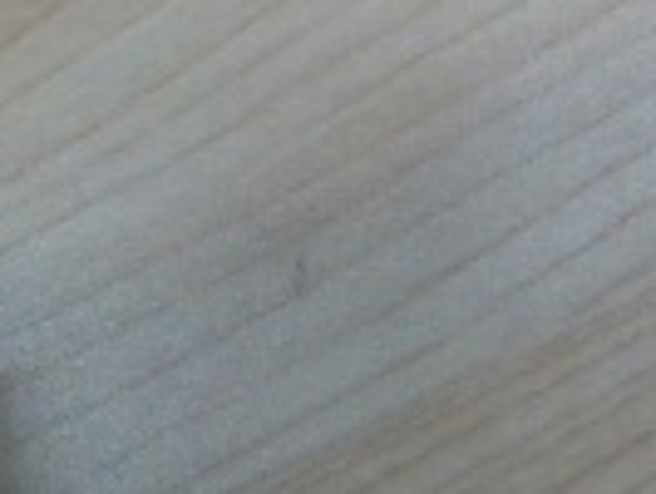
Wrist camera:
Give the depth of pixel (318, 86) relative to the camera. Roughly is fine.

115 millimetres

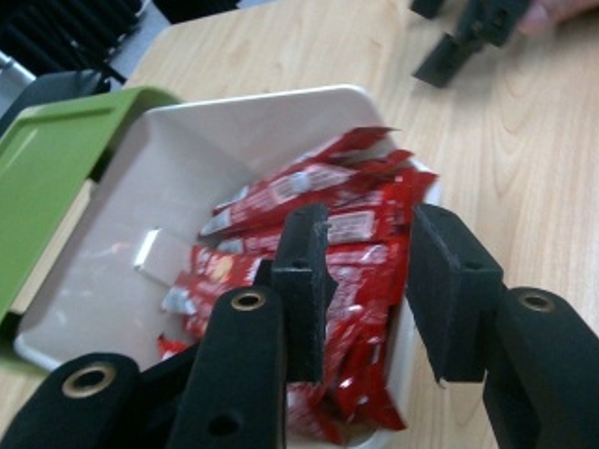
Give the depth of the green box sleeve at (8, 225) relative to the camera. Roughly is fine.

218 millimetres

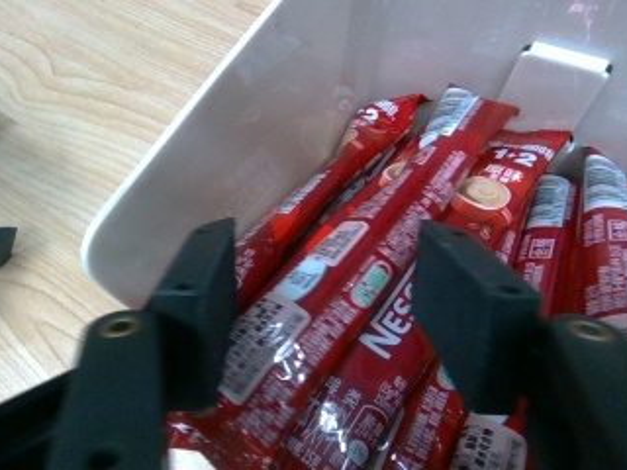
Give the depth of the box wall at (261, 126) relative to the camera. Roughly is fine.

116 millimetres

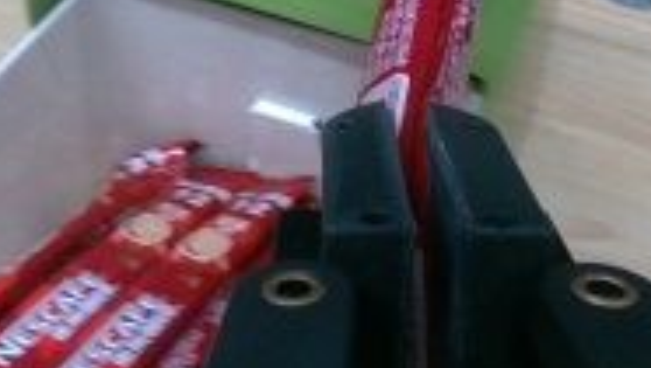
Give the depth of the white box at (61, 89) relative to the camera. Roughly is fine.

239 millimetres

